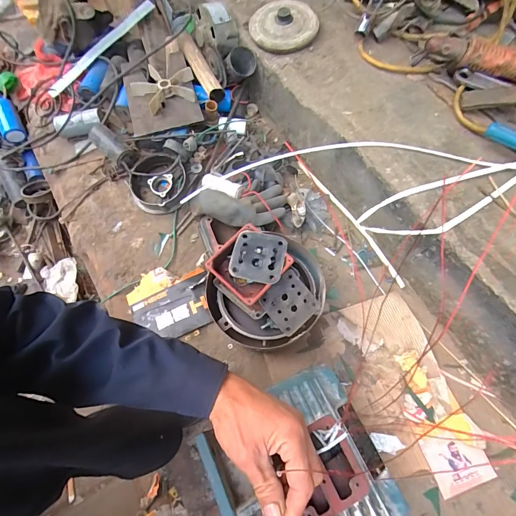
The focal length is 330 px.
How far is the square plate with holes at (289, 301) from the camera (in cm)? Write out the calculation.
Edges: (270, 319), (307, 287)
Physical span ≈ 7.8 cm
Apparent span = √((307 − 270)² + (319 − 287)²) = 49 px
Distance = focal length × physical span / apparent span = 330 × 7.8 / 49 = 52.5 cm
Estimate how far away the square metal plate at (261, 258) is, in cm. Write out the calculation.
Edges: (231, 252), (284, 264)
Physical span ≈ 8.7 cm
Apparent span = √((284 − 231)² + (264 − 252)²) = 54 px
Distance = focal length × physical span / apparent span = 330 × 8.7 / 54 = 53.2 cm
